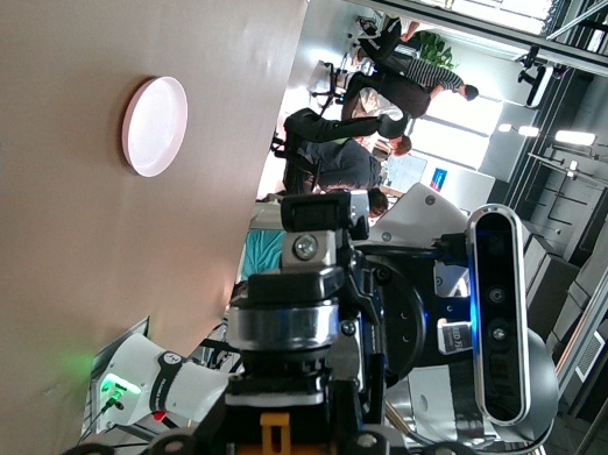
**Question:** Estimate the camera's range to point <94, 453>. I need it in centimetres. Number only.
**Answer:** 11.0

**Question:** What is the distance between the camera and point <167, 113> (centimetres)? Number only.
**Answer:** 87.4

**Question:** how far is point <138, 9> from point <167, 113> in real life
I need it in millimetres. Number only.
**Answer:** 201

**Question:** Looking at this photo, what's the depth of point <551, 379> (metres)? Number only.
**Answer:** 0.344

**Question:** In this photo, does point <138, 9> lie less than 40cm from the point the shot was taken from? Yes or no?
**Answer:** No.

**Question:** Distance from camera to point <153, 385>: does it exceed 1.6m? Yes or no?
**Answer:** No.

